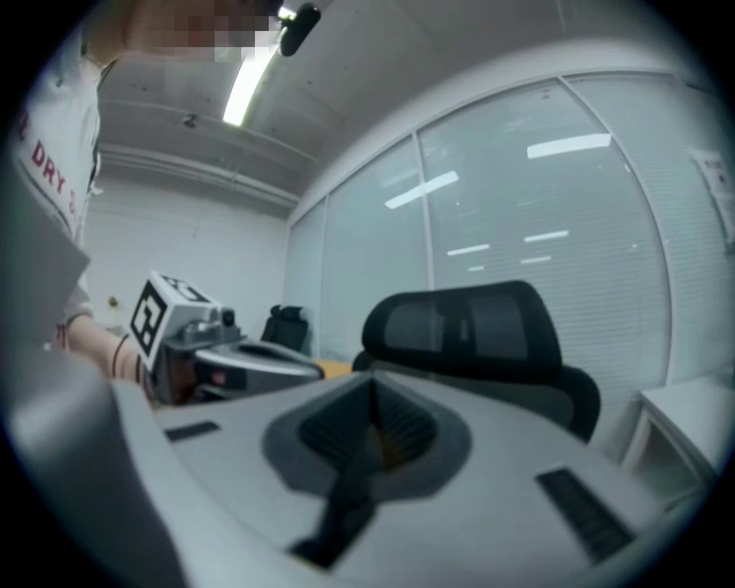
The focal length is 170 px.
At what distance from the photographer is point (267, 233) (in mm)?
2270

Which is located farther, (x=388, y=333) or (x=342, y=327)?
(x=342, y=327)

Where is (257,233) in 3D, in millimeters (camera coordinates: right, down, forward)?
(-1615, -807, 2185)

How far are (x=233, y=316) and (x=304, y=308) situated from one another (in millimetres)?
1632

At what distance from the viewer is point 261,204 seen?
2.246 metres

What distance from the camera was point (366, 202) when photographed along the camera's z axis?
1211 millimetres

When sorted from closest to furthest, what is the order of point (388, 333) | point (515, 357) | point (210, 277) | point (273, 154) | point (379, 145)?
point (515, 357) → point (388, 333) → point (379, 145) → point (210, 277) → point (273, 154)

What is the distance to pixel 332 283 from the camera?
1394mm

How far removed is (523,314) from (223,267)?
8.929 feet

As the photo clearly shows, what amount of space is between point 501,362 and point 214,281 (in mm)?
2689

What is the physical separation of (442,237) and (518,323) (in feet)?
2.238

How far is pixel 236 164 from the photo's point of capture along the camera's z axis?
185.6cm

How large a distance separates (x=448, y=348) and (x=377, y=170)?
1.350 metres

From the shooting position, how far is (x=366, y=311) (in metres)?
1.085

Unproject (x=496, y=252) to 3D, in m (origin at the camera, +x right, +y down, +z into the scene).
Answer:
(0.522, -0.154, 0.612)

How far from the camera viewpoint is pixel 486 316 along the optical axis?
25.2 cm

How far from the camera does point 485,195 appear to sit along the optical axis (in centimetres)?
64.7

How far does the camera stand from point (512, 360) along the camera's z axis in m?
0.196

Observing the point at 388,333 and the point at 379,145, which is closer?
the point at 388,333

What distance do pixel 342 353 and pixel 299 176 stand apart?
288.2 centimetres

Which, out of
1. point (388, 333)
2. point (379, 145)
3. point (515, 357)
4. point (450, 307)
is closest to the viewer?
point (515, 357)

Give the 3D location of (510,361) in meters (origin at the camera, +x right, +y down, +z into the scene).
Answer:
(0.203, 0.104, 0.199)

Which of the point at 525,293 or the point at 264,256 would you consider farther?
the point at 264,256
